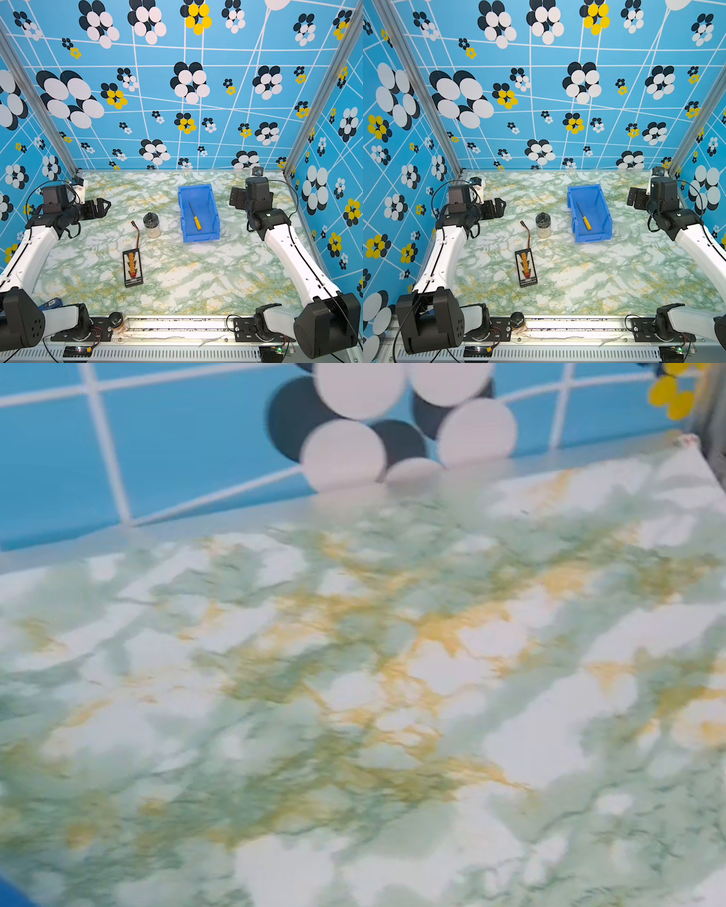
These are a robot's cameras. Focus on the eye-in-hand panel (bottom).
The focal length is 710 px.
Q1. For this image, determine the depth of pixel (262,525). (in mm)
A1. ~457 mm

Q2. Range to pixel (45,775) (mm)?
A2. ~359 mm

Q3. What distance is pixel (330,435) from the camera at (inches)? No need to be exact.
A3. ~19 in

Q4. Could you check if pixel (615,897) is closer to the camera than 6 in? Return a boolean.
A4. false

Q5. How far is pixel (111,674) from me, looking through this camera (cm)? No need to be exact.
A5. ~40 cm

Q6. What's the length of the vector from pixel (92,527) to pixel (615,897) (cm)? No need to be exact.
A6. ~39 cm

